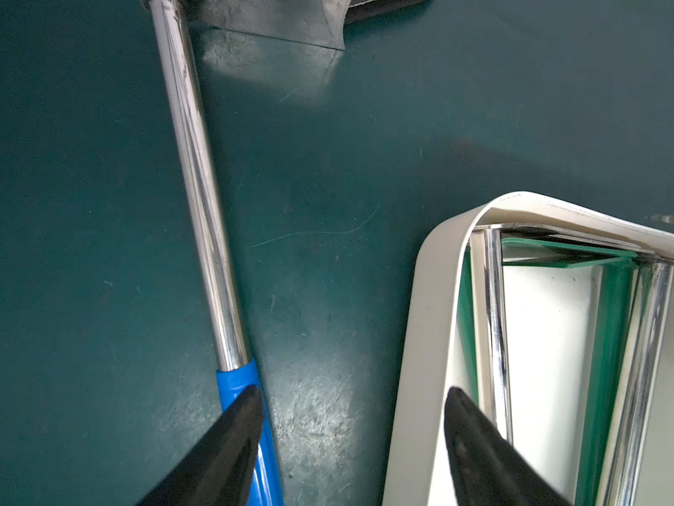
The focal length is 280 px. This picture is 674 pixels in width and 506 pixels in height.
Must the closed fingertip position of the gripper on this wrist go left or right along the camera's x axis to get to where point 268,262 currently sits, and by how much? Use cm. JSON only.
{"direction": "left", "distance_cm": 5.7}

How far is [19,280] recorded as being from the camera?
191 mm

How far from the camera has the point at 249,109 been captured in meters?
0.218

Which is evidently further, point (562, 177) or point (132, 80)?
point (562, 177)

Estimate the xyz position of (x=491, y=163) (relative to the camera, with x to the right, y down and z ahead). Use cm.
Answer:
(14.4, -7.8, 25.3)

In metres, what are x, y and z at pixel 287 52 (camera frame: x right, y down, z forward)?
(-0.039, -0.150, 0.225)

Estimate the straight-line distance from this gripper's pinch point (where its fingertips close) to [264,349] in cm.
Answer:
13.3

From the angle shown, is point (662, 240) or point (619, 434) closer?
point (662, 240)

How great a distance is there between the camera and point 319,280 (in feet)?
0.730

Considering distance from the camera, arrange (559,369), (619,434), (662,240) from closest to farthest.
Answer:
(662,240) → (619,434) → (559,369)

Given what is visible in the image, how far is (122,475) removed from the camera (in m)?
0.196

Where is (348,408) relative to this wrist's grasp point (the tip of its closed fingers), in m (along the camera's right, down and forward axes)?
(0.004, 0.065, 0.126)

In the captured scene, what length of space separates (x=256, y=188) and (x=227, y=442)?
0.559 ft

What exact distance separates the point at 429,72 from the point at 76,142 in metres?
0.273

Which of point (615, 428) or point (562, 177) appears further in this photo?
point (562, 177)

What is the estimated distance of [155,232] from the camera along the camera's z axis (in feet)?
0.672

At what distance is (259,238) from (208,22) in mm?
155

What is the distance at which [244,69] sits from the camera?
21.9 cm

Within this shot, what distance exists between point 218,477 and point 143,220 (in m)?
0.182

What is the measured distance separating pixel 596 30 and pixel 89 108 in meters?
0.473

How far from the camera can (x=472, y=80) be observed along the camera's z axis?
0.253 meters

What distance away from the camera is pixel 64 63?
199 millimetres

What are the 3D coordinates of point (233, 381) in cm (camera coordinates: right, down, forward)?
(-6.6, 7.7, 18.8)

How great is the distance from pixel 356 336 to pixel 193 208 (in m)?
0.145

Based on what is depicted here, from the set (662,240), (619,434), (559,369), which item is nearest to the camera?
(662,240)

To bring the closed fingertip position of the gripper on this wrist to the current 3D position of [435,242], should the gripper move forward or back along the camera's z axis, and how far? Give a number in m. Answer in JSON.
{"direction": "forward", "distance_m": 0.103}

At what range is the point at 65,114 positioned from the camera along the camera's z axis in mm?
198
